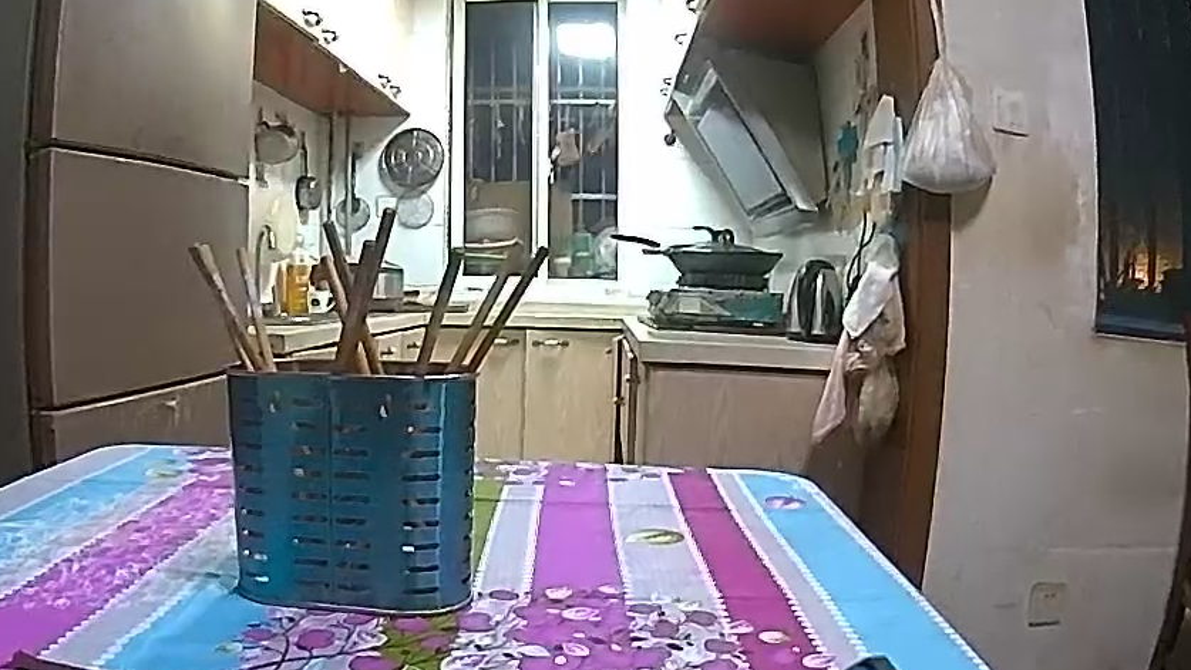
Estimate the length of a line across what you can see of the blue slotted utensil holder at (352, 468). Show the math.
Actual span ≈ 14.0 cm
Edges: (235, 490), (471, 494)
Span in the image = sqrt((471 - 235)^2 + (494 - 490)^2) = 236 px
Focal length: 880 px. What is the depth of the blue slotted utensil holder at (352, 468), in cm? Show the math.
Distance from the camera = focal length * actual span / span in the image = 880 * 14.0 / 236 = 52.2 cm
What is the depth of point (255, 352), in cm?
51.8
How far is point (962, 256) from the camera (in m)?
1.437
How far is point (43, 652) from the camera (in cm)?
42.2
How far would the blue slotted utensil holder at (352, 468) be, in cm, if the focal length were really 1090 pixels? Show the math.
Distance from the camera = focal length * actual span / span in the image = 1090 * 14.0 / 236 = 64.7 cm
